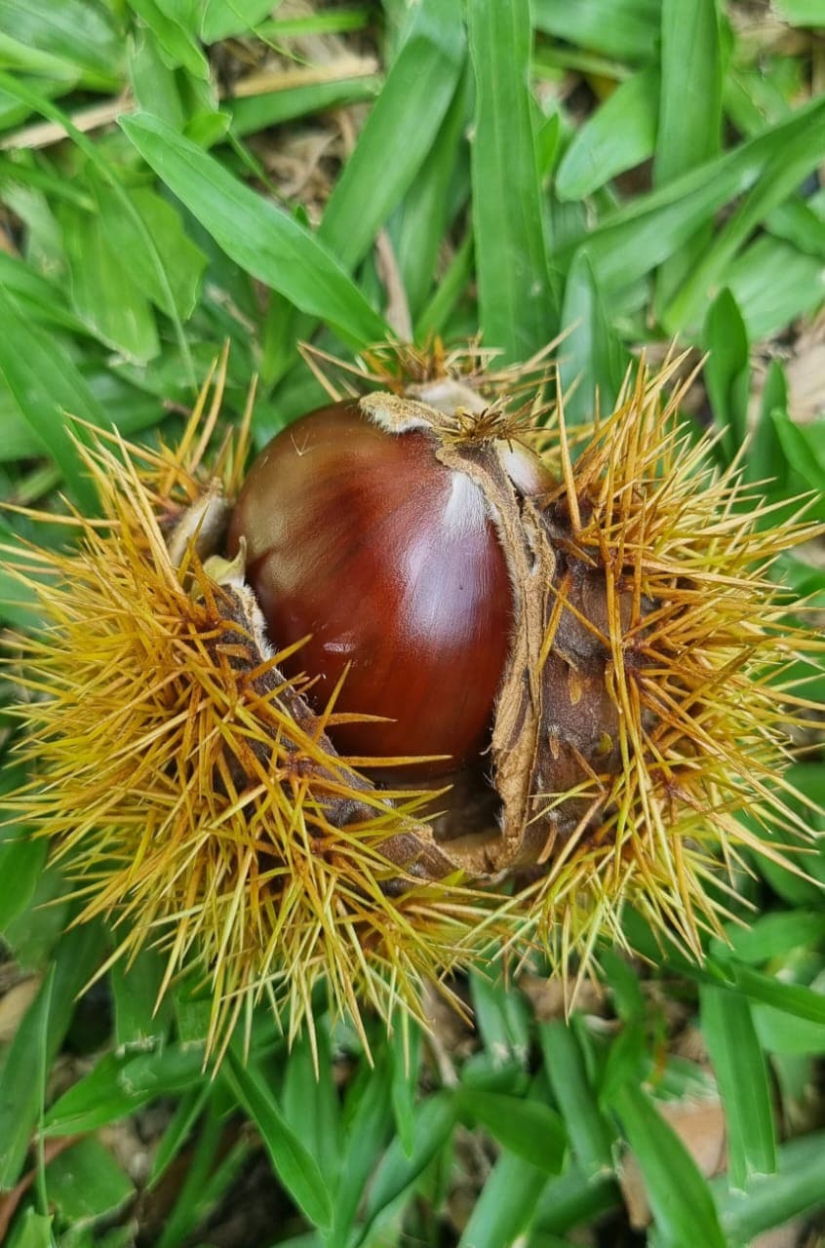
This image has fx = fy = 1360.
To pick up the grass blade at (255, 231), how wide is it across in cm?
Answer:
My estimate is 0.7 centimetres.
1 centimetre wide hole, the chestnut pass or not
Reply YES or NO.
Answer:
NO
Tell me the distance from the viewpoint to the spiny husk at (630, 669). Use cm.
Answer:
Its depth is about 11.7 centimetres.
